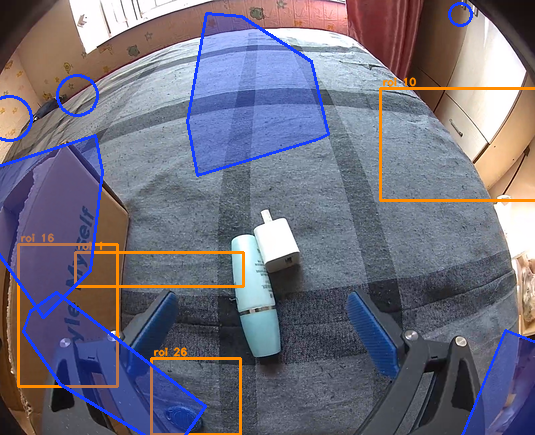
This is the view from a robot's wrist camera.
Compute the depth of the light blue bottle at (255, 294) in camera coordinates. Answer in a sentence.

Judging by eye, the light blue bottle at (255, 294) is 13.0cm from the camera.

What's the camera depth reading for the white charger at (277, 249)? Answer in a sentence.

The camera sees the white charger at (277, 249) at a depth of 13.9cm.

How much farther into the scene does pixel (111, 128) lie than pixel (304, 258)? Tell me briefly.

The depth of pixel (111, 128) exceeds that of pixel (304, 258) by 12.0cm.

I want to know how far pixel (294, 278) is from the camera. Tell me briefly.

The camera's distance to pixel (294, 278) comes out to 15.0cm.

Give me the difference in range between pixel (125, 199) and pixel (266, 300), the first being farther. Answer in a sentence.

From the camera, pixel (125, 199) is more distant than pixel (266, 300) by 6.5cm.

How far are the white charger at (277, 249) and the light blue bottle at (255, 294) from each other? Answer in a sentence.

The segment joining the white charger at (277, 249) and the light blue bottle at (255, 294) has a length of 3.4cm.

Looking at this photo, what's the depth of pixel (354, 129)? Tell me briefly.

The picture puts pixel (354, 129) at a depth of 21.8cm.

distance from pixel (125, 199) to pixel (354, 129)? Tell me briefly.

Taking depth into account, pixel (125, 199) and pixel (354, 129) are 28.7cm apart.

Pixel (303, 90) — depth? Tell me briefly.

Measured from the camera, pixel (303, 90) is 26.3cm away.

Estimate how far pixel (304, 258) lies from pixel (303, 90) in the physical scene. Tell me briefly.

The estimated distance from pixel (304, 258) to pixel (303, 90) is 26.5cm.

